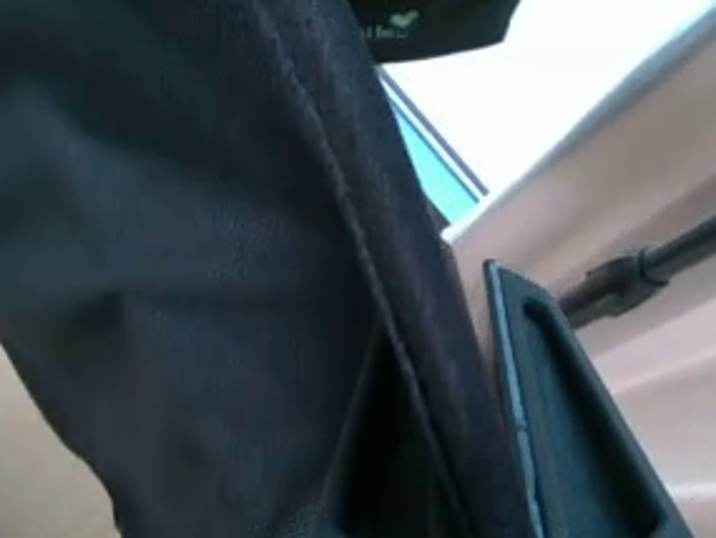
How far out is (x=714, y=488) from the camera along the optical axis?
0.904 meters

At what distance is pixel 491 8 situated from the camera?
658 millimetres

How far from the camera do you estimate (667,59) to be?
1.825ft

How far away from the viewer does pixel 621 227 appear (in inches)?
29.75

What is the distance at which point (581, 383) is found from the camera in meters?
0.101

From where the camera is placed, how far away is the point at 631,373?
3.071 feet

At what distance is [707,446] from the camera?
0.874m

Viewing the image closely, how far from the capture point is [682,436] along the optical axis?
35.82 inches
